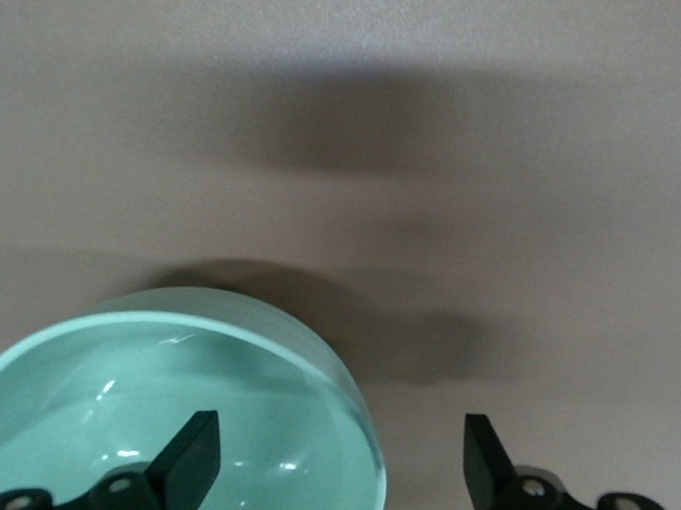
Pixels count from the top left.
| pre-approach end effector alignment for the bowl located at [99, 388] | 10 cm left; 1 cm up. |
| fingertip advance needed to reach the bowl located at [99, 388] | 1 cm. |
